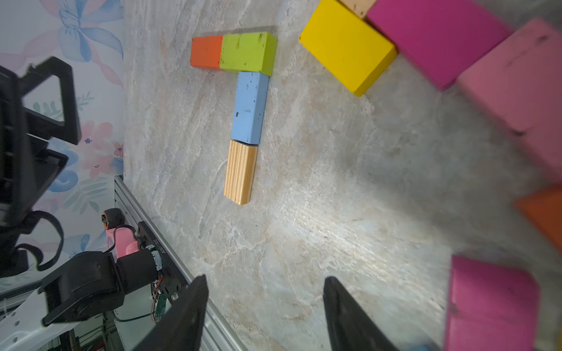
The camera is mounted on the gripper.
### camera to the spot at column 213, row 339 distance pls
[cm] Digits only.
29.2

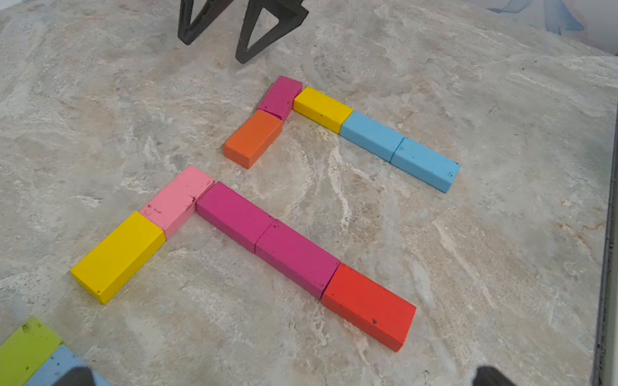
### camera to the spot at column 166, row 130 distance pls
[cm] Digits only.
37.9

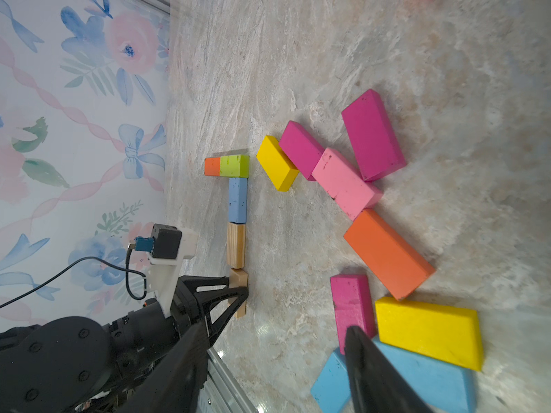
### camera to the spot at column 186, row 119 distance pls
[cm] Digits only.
52.6

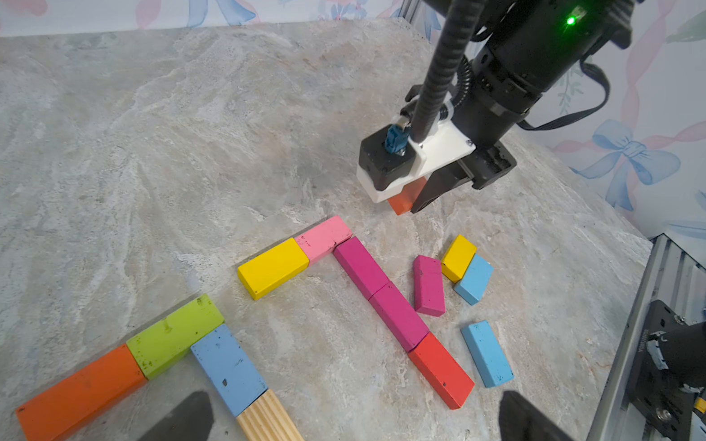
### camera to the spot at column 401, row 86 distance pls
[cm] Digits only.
56.6

